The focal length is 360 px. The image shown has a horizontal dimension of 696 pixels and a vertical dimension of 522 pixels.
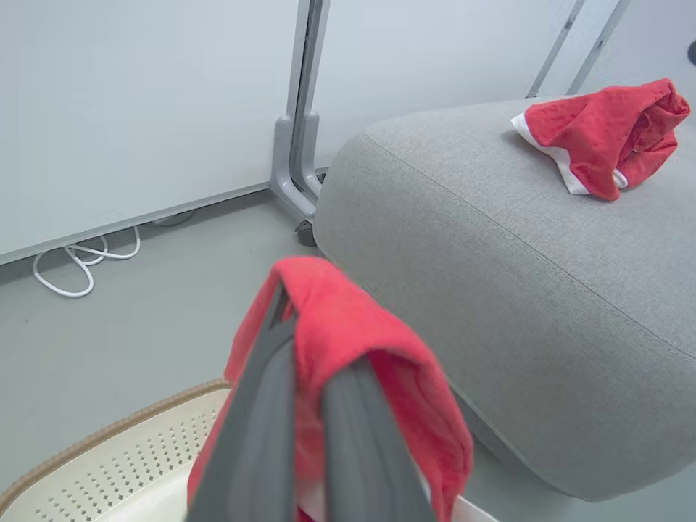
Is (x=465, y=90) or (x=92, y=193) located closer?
(x=92, y=193)

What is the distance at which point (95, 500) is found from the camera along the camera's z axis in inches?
14.34

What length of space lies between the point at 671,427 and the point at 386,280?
0.33 meters

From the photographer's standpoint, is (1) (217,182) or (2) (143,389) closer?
(2) (143,389)

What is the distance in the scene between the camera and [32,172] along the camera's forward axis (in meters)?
0.49

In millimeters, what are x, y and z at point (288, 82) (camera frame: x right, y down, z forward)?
(-121, -371, 711)

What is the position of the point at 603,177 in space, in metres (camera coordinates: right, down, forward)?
(0.288, -0.094, 0.416)

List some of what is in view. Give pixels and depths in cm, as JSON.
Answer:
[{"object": "grey seat", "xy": [540, 275], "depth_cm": 38.3}, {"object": "cream basket", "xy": [127, 463], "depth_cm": 37.1}]

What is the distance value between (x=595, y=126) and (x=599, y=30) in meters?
1.15

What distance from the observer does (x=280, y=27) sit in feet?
2.05

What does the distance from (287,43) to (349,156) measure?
0.30 metres

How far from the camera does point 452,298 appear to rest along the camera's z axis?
454mm

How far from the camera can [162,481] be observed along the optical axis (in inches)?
16.67

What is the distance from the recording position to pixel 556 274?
37.7cm

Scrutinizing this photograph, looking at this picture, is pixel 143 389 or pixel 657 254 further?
pixel 143 389

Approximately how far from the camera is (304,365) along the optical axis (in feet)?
0.24

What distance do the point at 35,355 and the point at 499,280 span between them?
0.68 metres

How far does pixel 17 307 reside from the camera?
553 millimetres
